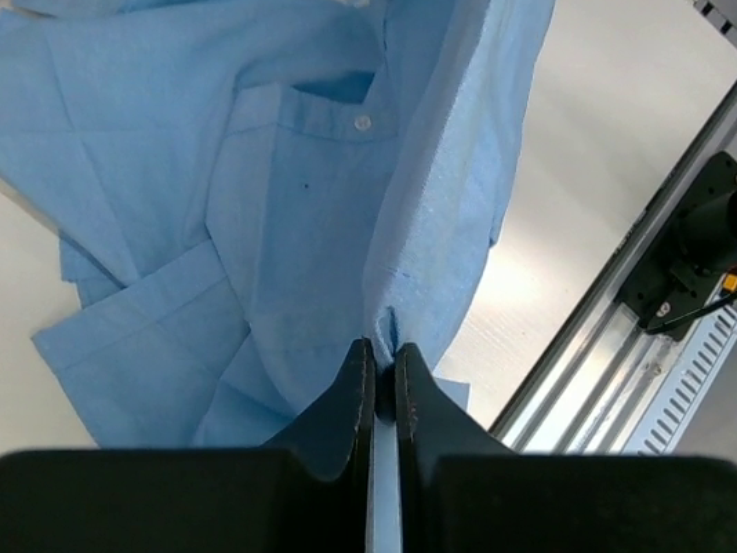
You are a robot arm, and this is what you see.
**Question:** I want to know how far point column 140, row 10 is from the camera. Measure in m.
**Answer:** About 0.398 m.

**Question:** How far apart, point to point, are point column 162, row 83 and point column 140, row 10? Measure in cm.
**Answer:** Close to 5.7 cm.

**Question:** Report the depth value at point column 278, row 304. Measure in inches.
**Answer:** It's about 14.5 in away.

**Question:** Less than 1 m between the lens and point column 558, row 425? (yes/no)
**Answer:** Yes

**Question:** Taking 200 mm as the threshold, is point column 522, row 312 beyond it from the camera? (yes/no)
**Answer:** Yes

